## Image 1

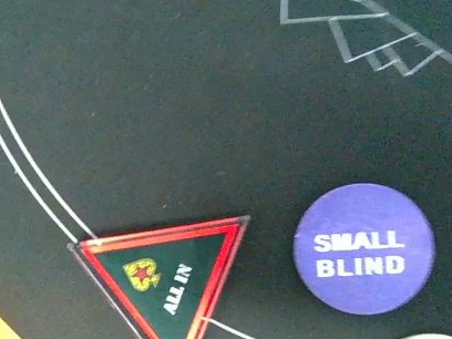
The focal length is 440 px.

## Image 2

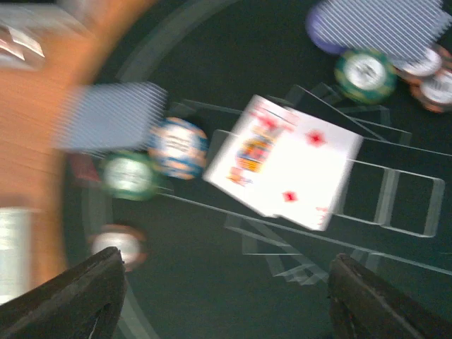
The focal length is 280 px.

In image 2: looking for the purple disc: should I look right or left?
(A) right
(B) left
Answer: (A) right
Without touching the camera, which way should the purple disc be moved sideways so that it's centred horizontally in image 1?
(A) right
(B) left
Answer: (B) left
